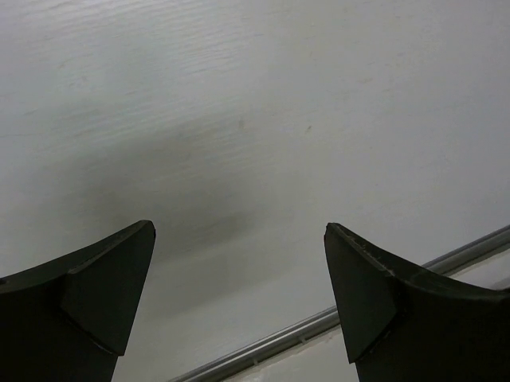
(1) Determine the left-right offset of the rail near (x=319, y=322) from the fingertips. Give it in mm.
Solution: It comes to 76 millimeters right.
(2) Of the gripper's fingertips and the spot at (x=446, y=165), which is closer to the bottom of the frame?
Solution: The gripper's fingertips are closer to the bottom edge than the spot at (x=446, y=165).
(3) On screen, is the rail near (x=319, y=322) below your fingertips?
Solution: Yes.
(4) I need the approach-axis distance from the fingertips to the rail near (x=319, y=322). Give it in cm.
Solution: I'd say 1.7 centimeters.
